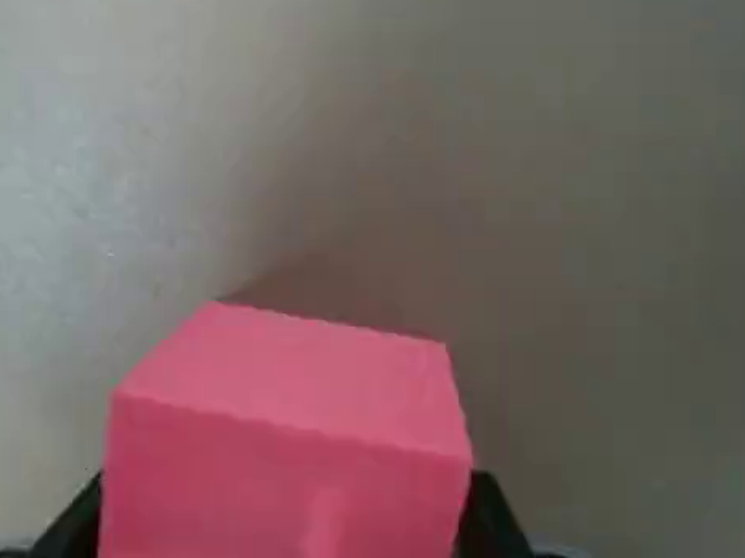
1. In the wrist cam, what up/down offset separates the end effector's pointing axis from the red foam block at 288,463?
25 millimeters up
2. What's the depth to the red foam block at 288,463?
108 millimeters
